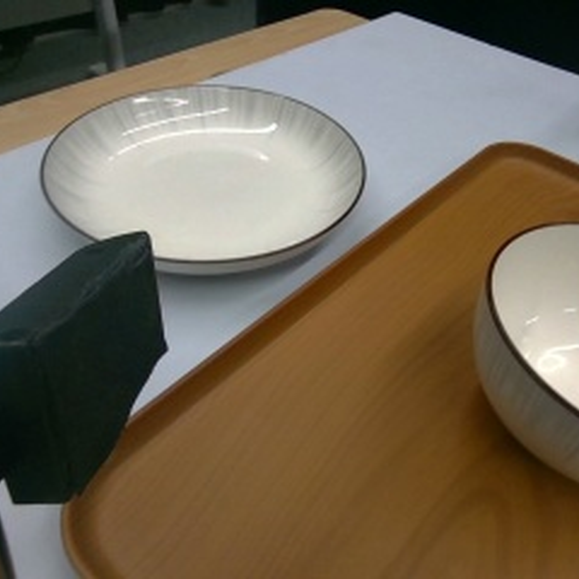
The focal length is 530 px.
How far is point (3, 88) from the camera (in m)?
1.680
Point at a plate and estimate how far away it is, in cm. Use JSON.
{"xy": [201, 174], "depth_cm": 33.6}
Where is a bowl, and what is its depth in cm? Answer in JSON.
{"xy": [565, 351], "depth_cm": 24.3}
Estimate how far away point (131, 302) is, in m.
0.078
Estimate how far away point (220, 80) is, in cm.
44.4
